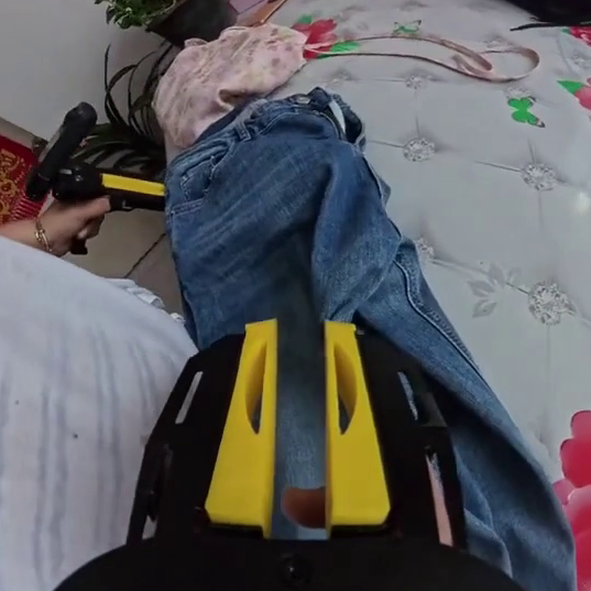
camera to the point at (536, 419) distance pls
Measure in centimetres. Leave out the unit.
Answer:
17.7
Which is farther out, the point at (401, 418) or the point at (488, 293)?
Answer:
point at (488, 293)
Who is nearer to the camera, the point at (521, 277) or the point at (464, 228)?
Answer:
point at (521, 277)
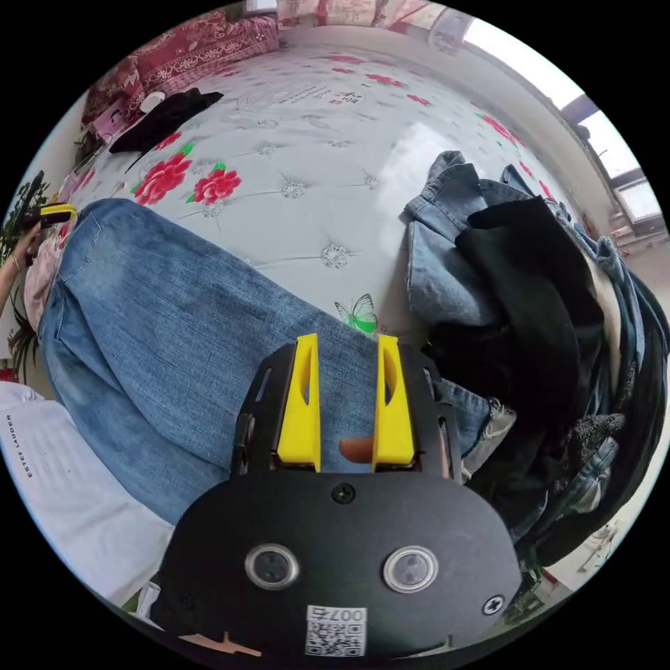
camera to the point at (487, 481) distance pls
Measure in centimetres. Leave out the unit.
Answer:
18.2
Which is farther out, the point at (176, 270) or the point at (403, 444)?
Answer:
point at (176, 270)
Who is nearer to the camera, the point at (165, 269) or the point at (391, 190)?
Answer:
point at (165, 269)
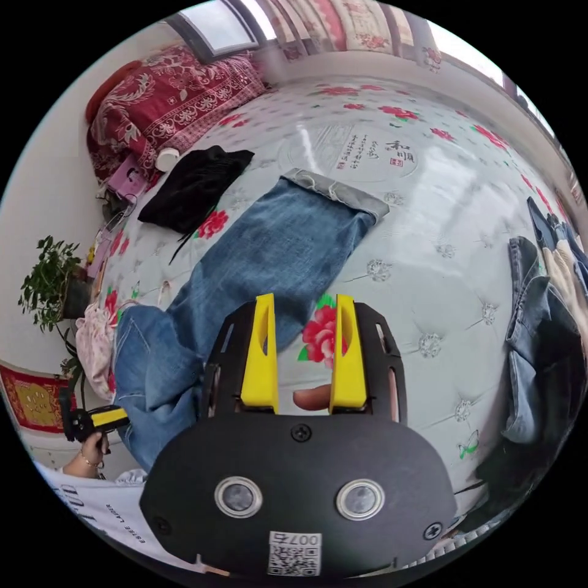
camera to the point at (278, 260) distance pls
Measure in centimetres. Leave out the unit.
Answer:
25.6
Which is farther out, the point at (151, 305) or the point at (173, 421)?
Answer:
point at (151, 305)
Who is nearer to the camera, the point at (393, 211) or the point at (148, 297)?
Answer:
point at (393, 211)
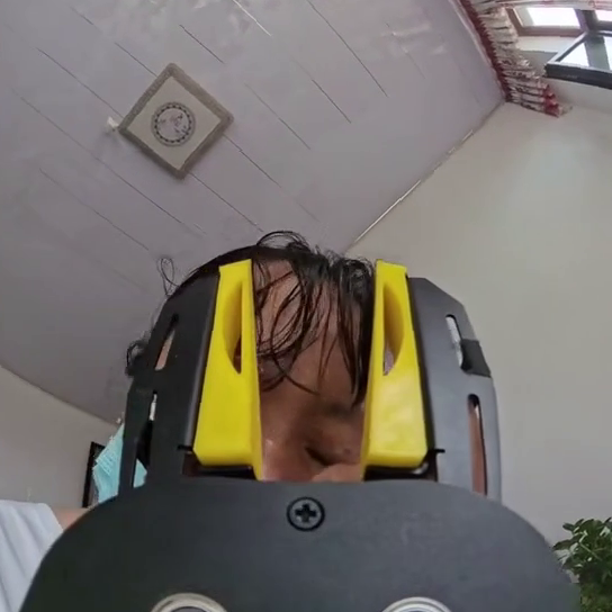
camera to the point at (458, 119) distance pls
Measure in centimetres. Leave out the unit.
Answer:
207.7
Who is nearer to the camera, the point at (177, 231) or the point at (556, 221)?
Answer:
point at (556, 221)
